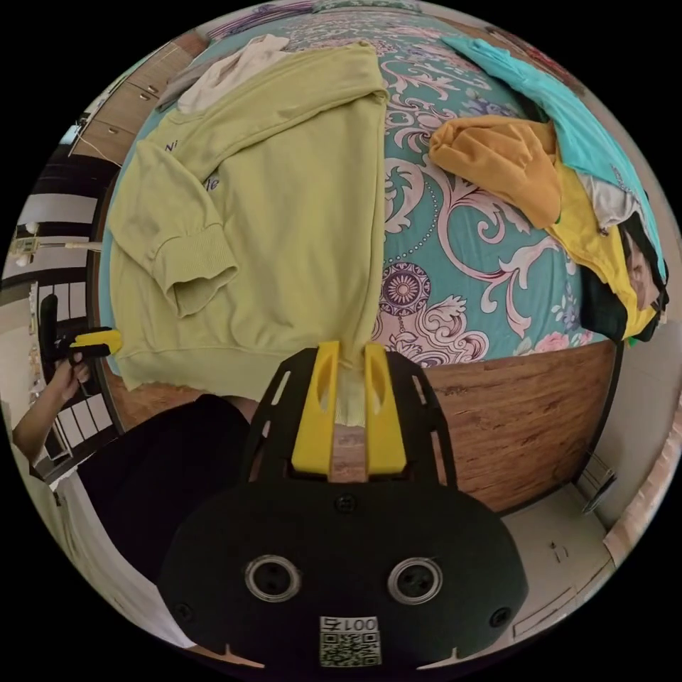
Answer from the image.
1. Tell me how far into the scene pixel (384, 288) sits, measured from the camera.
Close to 0.165 m.
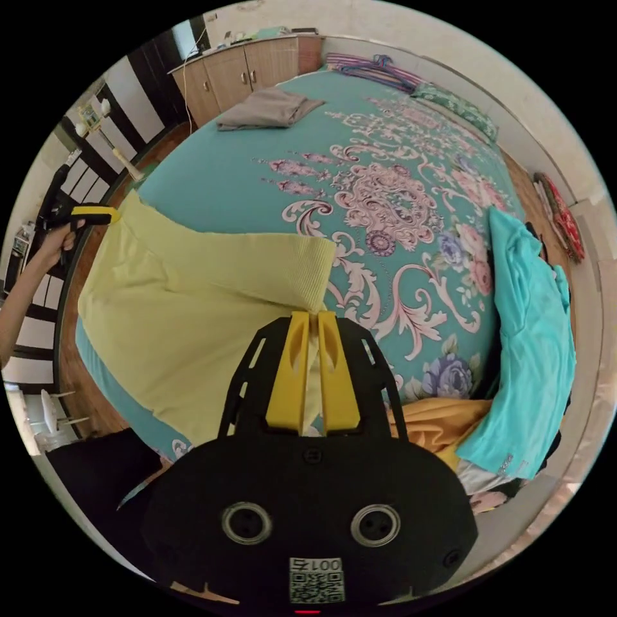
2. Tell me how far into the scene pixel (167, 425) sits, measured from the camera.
Close to 0.203 m.
